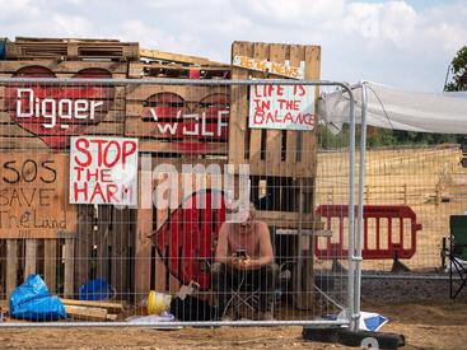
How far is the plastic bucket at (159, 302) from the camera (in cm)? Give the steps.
Endpoints: (146, 302), (171, 302)
Physical span ~ 27.1 cm
Span in the image = 171 - 146 = 25 px
Focal length ~ 1590 px
Depth = focal length * physical span / span in the image = 1590 * 27.1 / 25 = 1723.6 cm
